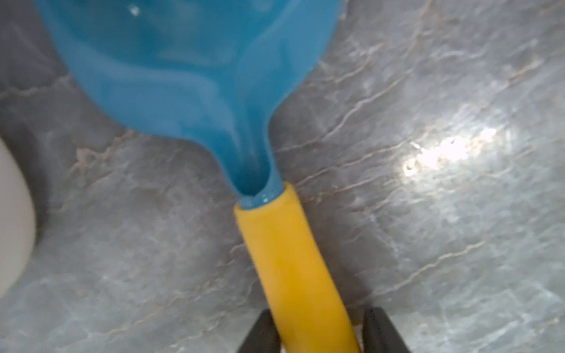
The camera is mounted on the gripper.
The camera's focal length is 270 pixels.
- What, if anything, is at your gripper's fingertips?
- A yellow handle
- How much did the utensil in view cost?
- Can't tell from the photo
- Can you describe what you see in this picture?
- A blue utensil with a yellow handle lies on a gray, veined, marble-like surface, with the dark tips of the gripper at the handle and part of a white rounded object at the left edge.
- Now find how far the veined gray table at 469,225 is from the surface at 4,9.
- 14.1 cm
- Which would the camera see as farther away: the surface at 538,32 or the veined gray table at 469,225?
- the veined gray table at 469,225
